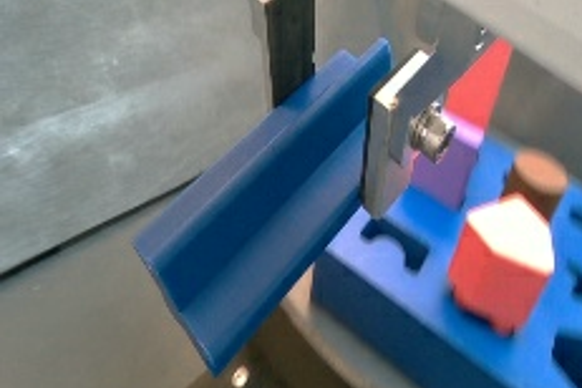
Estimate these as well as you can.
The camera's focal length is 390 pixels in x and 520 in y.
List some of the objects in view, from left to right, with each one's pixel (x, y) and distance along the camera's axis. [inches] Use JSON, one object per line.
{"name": "purple block", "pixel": [444, 182], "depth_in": 13.4}
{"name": "red pentagonal block", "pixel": [474, 94], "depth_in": 14.2}
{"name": "red pentagonal block", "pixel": [502, 260], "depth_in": 9.4}
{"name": "brown cylinder", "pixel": [537, 177], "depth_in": 11.6}

